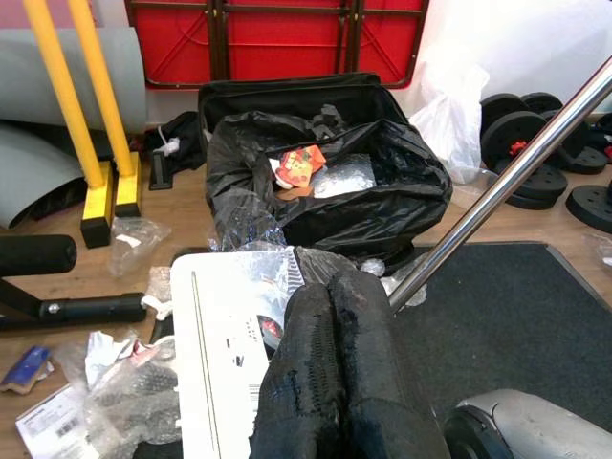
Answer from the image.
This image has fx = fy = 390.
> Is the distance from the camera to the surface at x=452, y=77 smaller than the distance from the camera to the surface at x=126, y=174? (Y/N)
N
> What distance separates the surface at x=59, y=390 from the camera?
Roughly 62.4 centimeters from the viewpoint.
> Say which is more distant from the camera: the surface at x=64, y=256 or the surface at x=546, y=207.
The surface at x=546, y=207 is deeper.
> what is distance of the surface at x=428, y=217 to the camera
About 81.1 centimeters from the camera.
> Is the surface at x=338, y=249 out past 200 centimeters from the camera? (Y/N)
N
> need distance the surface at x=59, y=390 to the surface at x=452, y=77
Approximately 130.7 centimeters.
